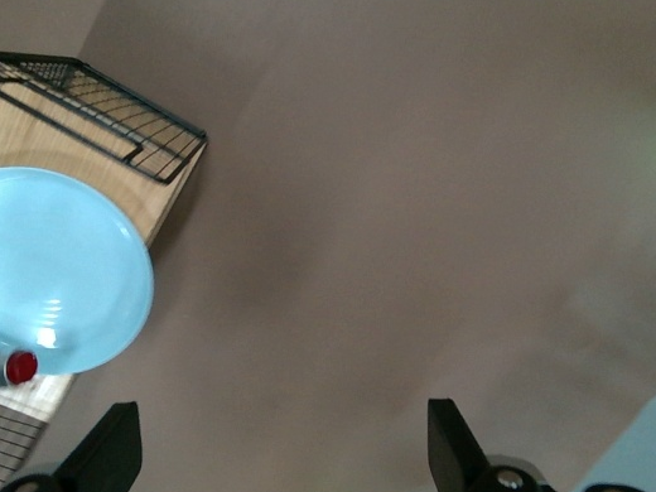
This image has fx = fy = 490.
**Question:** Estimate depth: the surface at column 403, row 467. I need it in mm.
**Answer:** 756

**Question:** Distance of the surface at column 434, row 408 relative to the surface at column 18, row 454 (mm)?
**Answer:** 731

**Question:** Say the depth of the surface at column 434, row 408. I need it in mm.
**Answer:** 143

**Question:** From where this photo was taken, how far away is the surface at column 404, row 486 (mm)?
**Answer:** 770

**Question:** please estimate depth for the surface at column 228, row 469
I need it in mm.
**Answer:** 717

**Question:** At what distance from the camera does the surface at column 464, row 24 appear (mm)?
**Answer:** 534

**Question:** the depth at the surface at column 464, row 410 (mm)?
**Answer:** 730

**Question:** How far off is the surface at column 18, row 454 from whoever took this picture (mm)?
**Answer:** 662

